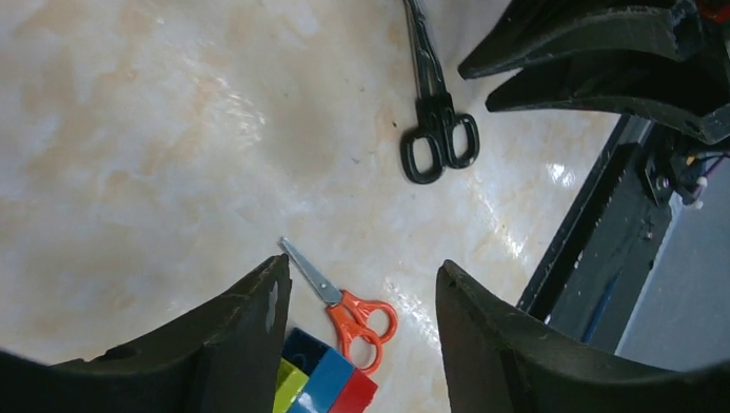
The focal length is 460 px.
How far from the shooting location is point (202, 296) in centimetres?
19.3

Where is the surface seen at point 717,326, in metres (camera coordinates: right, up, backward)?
(0.481, -0.163, -0.617)

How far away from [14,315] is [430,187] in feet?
0.675

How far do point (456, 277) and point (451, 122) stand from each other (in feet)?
0.545

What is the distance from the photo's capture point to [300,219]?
0.722ft

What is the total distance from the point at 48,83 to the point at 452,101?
200 millimetres

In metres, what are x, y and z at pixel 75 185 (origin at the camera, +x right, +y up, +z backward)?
(-0.105, 0.007, -0.162)

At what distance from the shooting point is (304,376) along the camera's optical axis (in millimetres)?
191

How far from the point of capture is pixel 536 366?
66 millimetres

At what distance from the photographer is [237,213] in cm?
20.0

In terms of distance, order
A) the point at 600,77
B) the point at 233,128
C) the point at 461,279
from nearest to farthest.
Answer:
1. the point at 461,279
2. the point at 233,128
3. the point at 600,77

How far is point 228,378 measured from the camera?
0.267 feet

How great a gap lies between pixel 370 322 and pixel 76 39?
0.611 ft

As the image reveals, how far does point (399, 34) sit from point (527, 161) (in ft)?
0.467

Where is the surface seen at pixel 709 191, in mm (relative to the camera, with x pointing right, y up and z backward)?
(425, 19, -562)

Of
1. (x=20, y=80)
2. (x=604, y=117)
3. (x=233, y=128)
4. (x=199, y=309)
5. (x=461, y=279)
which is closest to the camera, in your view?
(x=199, y=309)

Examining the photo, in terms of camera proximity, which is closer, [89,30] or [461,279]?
[461,279]

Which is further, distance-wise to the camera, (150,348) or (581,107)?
(581,107)

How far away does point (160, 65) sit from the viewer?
0.177 meters

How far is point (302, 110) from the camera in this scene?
21.7 centimetres

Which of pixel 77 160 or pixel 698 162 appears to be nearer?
pixel 77 160

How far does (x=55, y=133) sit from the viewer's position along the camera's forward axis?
0.515ft
